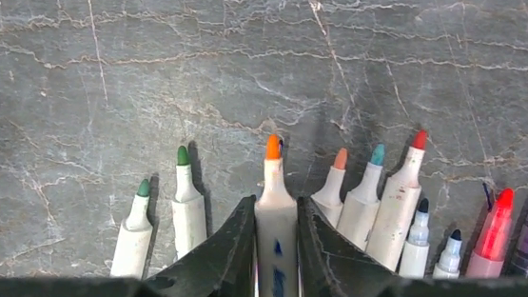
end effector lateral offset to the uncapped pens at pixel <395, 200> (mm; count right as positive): 44
